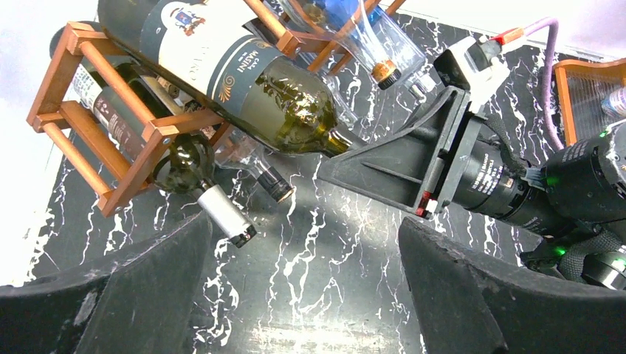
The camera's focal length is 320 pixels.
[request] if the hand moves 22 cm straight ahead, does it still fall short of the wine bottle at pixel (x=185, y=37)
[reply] no
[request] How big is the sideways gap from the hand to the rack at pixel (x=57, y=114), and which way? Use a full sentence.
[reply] Relative to the jaws, the side-to-side position of the rack at pixel (x=57, y=114) is 25.7 cm to the left.
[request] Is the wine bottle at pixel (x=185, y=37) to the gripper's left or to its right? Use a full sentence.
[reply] The lateral correction needed for the wine bottle at pixel (x=185, y=37) is to the left.
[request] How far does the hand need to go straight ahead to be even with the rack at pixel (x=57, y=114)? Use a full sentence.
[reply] In the pointing direction, the distance still to close between the jaws and the rack at pixel (x=57, y=114) is 18.0 cm.
